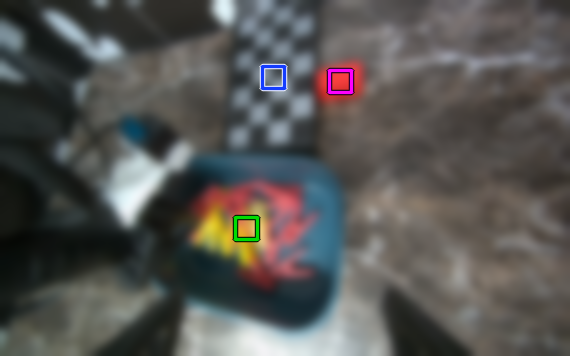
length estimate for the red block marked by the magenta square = 5.8cm
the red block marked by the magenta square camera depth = 26.6cm
